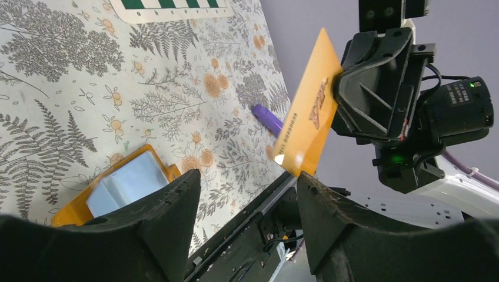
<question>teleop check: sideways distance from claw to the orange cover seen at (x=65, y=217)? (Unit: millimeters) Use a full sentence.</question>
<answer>The lateral shift required before the jaws line up with the orange cover seen at (x=65, y=217) is 148 mm left.</answer>
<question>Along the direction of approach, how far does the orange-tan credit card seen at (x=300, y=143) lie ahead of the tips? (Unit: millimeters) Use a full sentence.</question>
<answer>The axial distance from the jaws to the orange-tan credit card is 12 mm.</answer>
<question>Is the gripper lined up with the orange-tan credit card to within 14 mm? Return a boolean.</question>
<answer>False</answer>
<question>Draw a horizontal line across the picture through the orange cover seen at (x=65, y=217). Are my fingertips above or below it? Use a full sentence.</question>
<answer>In the picture, the fingertips are above the orange cover seen at (x=65, y=217).</answer>
